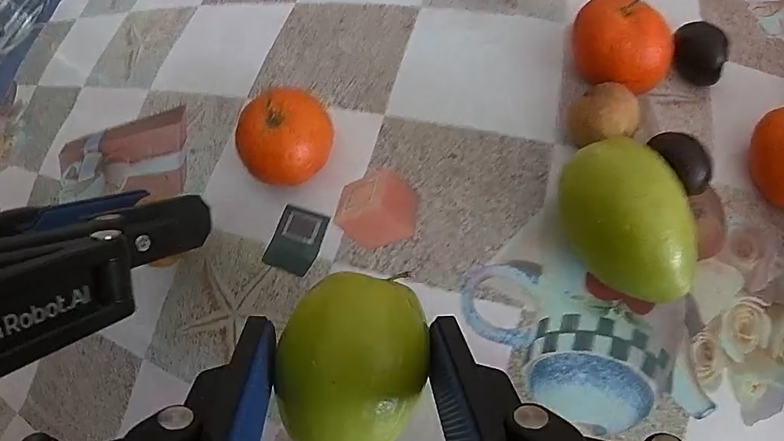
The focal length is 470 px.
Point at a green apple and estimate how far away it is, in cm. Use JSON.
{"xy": [355, 340], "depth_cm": 9.7}
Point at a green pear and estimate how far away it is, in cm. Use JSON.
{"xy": [627, 219], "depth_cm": 11.0}
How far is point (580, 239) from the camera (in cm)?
12.3
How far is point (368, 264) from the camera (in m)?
0.160
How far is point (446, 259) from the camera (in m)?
0.152
